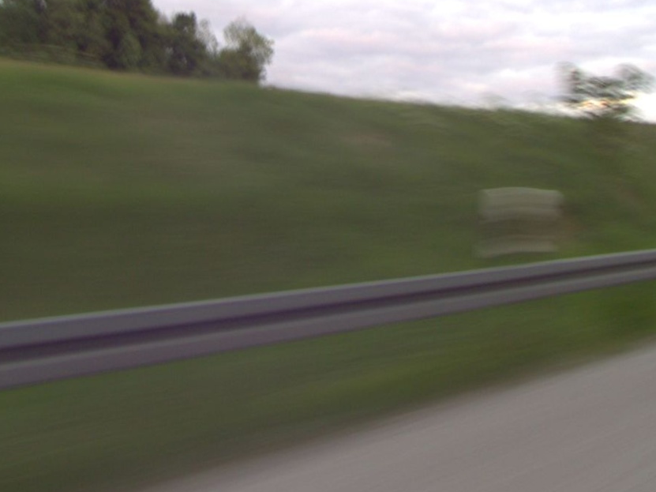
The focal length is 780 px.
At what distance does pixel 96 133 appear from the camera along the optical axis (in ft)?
30.8

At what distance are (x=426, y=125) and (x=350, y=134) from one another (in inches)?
115

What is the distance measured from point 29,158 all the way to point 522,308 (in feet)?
17.3

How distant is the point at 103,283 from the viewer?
23.8 ft

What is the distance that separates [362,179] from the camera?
1226 cm

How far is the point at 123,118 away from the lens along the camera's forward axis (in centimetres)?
1041

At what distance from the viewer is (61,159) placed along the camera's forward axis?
870cm

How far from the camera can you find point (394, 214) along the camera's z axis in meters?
11.5

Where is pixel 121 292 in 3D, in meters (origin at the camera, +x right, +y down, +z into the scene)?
(-1.94, 0.42, 7.26)

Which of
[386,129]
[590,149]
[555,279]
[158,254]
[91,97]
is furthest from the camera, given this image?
[590,149]

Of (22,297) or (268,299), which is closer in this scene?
(22,297)

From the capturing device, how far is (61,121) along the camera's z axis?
9.56 metres

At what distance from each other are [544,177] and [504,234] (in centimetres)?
401

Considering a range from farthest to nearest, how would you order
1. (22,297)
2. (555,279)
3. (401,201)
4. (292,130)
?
(292,130) > (401,201) > (555,279) > (22,297)

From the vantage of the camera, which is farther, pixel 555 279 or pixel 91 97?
pixel 91 97

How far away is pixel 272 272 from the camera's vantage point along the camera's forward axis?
28.3 feet

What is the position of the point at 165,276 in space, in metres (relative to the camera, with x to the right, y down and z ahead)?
(-1.65, 0.31, 7.86)

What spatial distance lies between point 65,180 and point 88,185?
0.25m

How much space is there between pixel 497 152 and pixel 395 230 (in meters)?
7.06

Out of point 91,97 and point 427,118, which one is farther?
point 427,118

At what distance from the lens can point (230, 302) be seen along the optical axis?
7.70m

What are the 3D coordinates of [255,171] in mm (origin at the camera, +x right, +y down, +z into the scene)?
(-1028, -1000, 10929)

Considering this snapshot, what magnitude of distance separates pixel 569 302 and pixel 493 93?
11.8m
